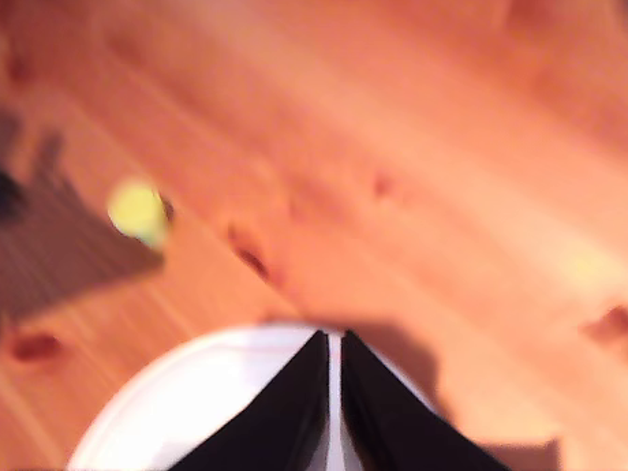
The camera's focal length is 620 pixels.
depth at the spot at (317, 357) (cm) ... 11.7
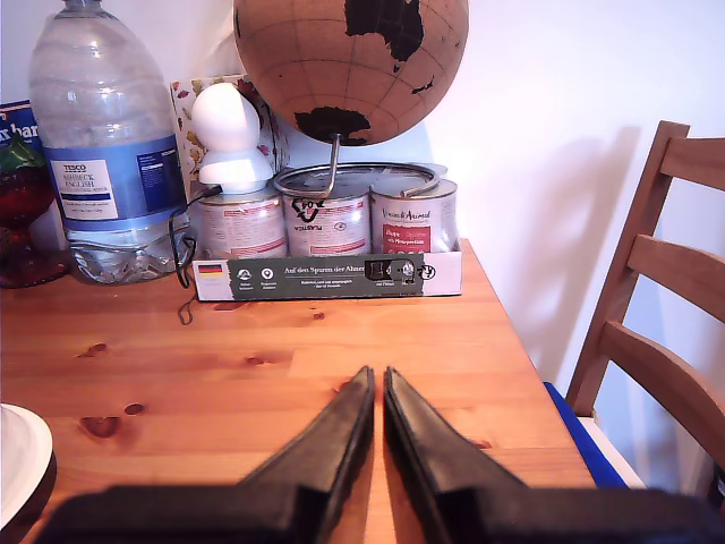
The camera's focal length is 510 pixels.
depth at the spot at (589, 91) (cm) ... 64.4
